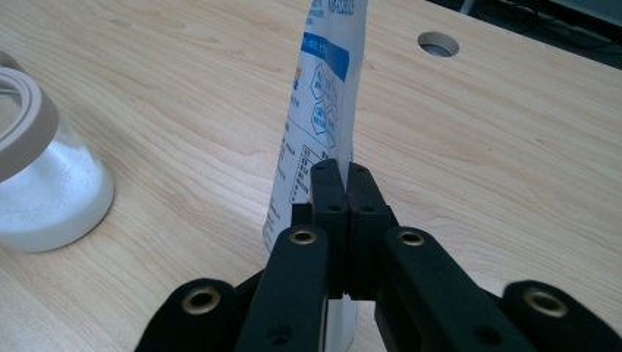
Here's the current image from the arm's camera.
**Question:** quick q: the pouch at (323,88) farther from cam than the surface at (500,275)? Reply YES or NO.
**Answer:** NO.

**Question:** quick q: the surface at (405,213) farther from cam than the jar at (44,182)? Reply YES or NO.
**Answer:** YES.

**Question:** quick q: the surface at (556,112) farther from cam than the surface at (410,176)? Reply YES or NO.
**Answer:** YES.

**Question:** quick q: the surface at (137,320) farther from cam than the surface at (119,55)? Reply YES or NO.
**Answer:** NO.

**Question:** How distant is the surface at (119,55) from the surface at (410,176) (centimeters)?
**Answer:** About 31.7 cm.

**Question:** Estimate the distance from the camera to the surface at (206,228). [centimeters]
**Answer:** About 23.3 cm.

